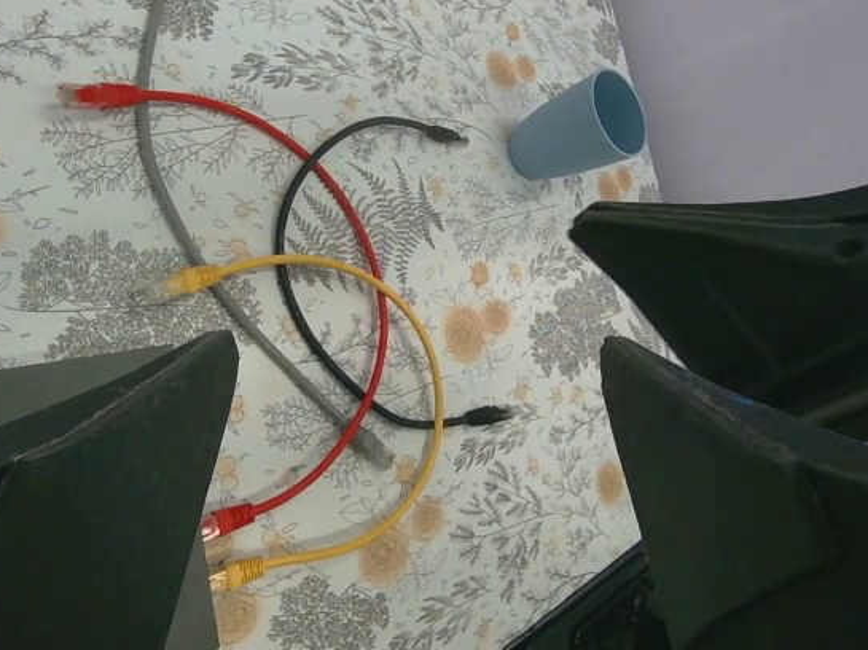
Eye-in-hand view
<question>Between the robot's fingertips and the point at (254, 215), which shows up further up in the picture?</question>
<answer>the point at (254, 215)</answer>
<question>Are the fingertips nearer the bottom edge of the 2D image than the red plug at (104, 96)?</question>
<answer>yes</answer>
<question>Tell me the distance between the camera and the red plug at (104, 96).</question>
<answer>about 33.9 cm</answer>
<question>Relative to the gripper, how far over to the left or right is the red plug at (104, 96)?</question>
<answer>left by 17.4 cm</answer>
